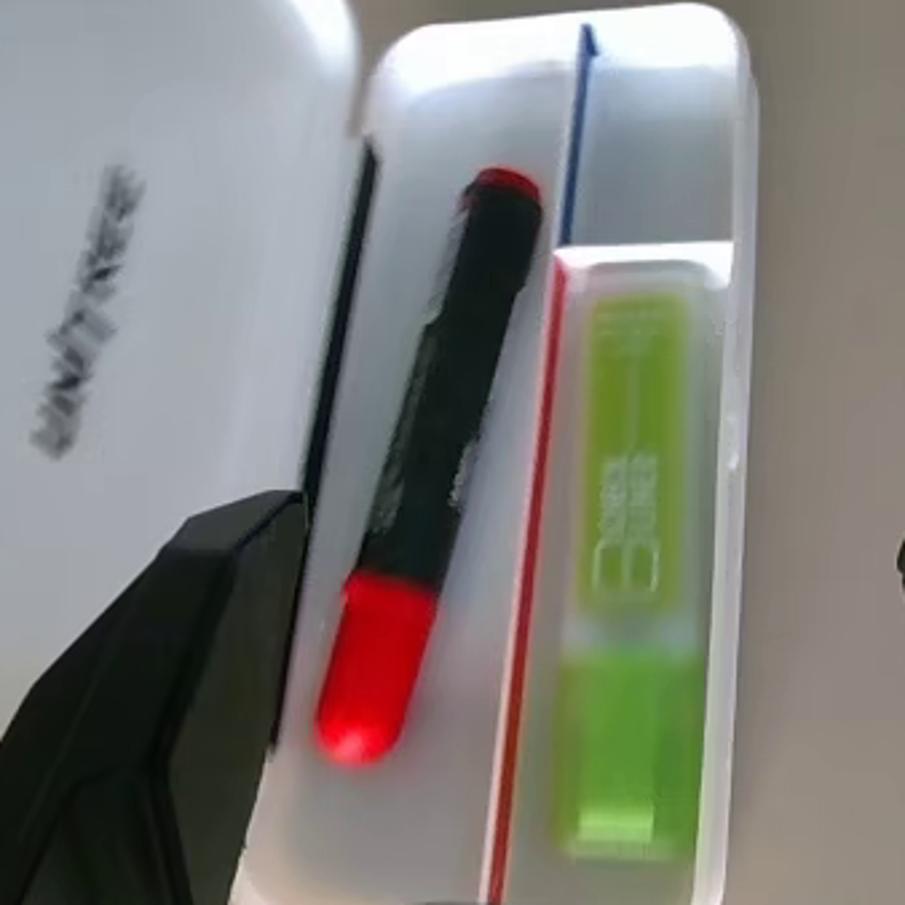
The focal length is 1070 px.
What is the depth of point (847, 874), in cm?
17.9
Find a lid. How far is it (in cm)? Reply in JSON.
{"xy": [54, 352], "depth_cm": 17.3}
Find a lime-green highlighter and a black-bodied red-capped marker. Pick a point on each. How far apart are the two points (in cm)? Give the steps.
Lime-green highlighter: at (630, 673), depth ≈ 18.6 cm
Black-bodied red-capped marker: at (392, 587), depth ≈ 20.0 cm
Gap in the image plane ≈ 4.6 cm
Depth gap = 20.0 - 18.6 = 1.4 cm
Distance = sqrt(gap in the image plane^2 + depth gap^2) = sqrt(4.6^2 + 1.4^2) = 4.8 cm
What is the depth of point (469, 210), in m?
0.227
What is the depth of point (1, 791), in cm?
7.6
